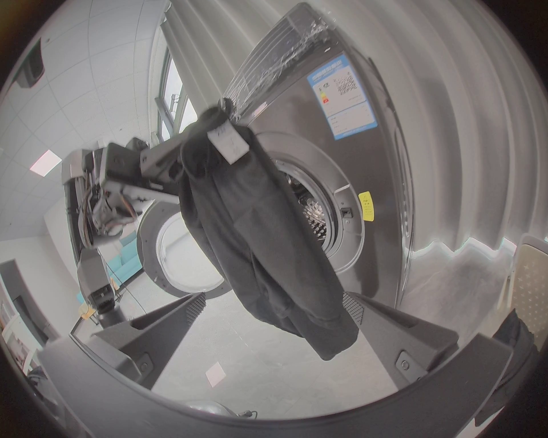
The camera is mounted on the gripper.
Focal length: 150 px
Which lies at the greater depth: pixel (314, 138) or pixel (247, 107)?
Pixel (247, 107).
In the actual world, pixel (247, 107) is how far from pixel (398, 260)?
About 435 millimeters.
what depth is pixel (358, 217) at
About 254 millimeters.
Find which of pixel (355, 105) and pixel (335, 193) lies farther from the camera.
Pixel (335, 193).
